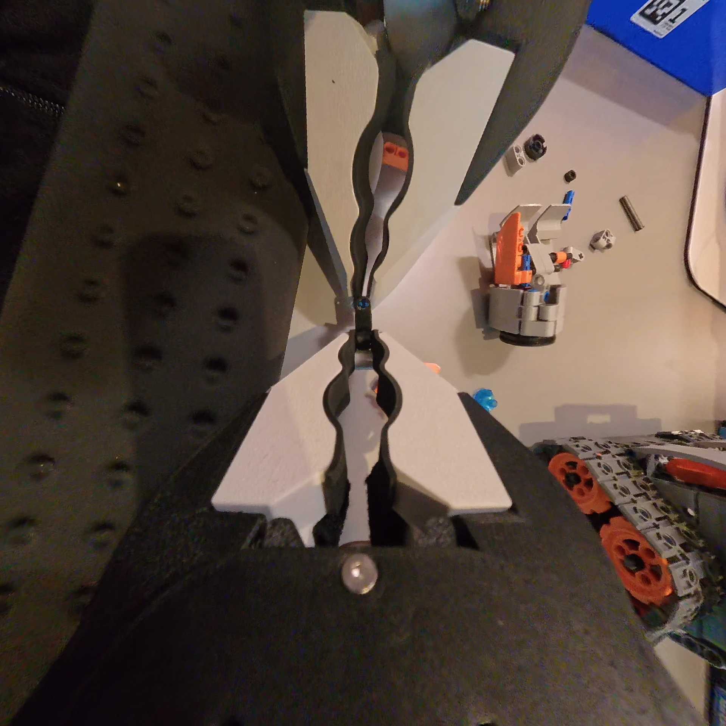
* **farther item, the spot at pixel x=644, y=9 vs the spot at pixel x=439, y=120:** The spot at pixel x=644, y=9
* **closer to viewer the spot at pixel x=255, y=219 vs the spot at pixel x=398, y=608:** The spot at pixel x=398, y=608
* **farther object (the spot at pixel x=549, y=619 | the spot at pixel x=92, y=487):** The spot at pixel x=92, y=487
* **viewer distance to the spot at pixel x=438, y=457:** 74 millimetres
* **the spot at pixel x=549, y=619 / the spot at pixel x=255, y=219 distance:** 154 millimetres
